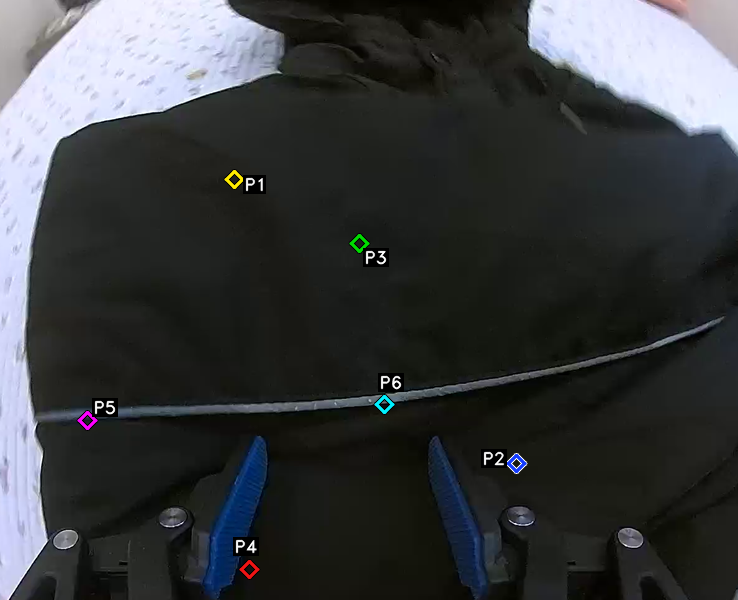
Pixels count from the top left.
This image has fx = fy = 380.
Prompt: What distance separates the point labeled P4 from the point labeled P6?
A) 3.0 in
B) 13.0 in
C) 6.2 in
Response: A)

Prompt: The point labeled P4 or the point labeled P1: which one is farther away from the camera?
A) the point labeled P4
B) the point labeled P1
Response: B)

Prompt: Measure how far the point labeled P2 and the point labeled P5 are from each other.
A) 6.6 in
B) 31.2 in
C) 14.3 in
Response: A)

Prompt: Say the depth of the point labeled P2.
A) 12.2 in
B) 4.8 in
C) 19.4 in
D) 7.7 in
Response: B)

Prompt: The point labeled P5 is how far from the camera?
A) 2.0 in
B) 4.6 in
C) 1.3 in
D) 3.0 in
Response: B)

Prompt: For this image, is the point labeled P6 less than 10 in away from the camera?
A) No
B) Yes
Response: B)

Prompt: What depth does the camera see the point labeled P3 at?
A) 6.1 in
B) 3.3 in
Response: A)

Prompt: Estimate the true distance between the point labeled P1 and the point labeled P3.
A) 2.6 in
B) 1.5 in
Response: A)

